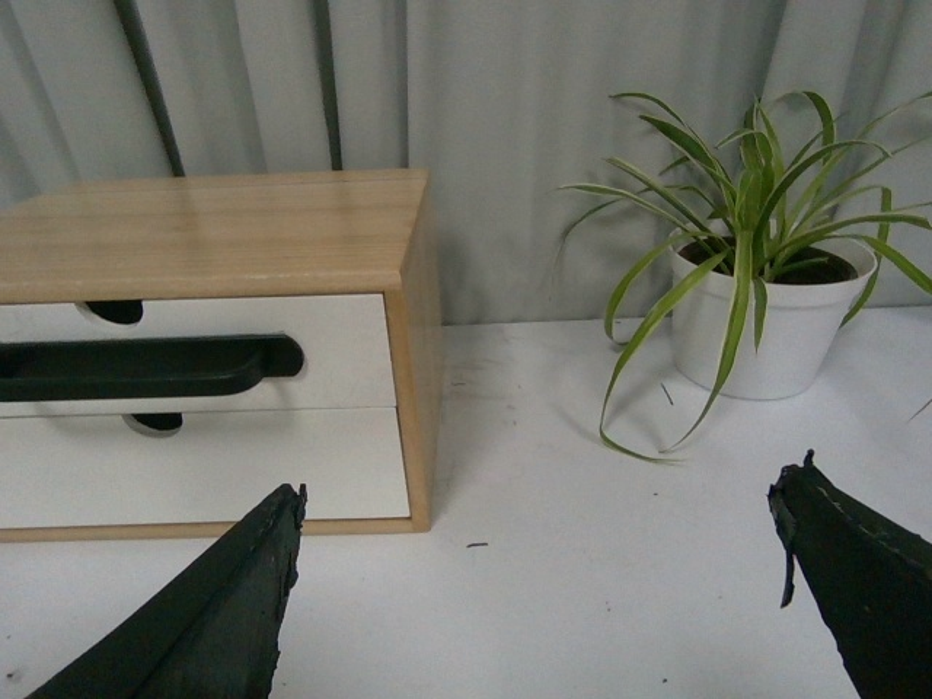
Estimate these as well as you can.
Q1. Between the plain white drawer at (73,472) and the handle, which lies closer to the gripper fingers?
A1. the handle

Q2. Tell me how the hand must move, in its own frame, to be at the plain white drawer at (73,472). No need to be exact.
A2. 29 centimetres to the left; 21 centimetres down; 24 centimetres forward

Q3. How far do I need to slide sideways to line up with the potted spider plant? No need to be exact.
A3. 21 centimetres to the right

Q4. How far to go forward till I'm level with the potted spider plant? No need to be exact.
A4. 37 centimetres

